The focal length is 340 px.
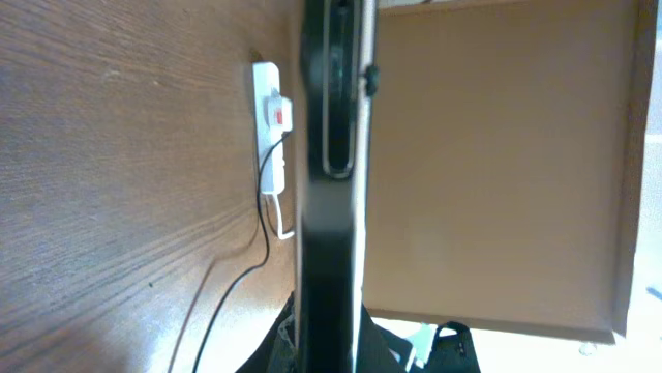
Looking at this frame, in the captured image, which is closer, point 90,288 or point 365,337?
point 365,337

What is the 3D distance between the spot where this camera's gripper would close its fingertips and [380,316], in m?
0.939

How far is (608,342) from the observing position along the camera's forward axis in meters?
0.830

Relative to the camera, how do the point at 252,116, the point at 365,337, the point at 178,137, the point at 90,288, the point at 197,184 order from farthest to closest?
the point at 252,116
the point at 197,184
the point at 178,137
the point at 90,288
the point at 365,337

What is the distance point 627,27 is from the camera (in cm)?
77.8

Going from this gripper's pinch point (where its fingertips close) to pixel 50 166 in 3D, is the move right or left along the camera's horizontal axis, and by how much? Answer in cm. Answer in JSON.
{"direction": "left", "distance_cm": 17.0}

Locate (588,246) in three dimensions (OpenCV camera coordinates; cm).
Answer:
(64.3, 14.7, 83.4)

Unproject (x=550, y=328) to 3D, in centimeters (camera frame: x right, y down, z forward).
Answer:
(57.5, 37.1, 87.1)

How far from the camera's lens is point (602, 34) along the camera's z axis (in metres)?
0.789

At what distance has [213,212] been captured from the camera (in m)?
0.396

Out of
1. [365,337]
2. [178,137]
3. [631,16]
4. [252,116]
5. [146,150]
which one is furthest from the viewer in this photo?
[631,16]

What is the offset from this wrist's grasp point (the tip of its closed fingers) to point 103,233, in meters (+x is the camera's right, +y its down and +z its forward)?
(-0.163, 0.000, 0.145)

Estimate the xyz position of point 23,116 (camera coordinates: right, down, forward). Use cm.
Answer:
(-17.4, -4.0, 18.7)

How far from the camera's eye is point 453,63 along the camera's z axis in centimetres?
85.8

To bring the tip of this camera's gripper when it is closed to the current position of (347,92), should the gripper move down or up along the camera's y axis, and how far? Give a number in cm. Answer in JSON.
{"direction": "up", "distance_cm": 4.8}

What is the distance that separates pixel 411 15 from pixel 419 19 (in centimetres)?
2.4

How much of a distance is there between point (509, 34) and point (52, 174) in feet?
3.117

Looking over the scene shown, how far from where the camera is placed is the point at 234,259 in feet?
1.471

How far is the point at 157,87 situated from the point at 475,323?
0.936 meters

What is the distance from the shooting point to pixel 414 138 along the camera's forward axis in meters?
0.896

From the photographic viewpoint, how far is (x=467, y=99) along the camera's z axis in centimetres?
86.0

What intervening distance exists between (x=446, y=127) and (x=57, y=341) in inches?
33.73

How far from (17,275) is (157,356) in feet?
0.498

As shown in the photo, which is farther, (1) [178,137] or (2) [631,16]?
(2) [631,16]

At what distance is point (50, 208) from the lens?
0.202 meters

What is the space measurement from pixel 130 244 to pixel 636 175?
3.333 feet

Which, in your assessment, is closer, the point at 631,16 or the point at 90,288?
the point at 90,288
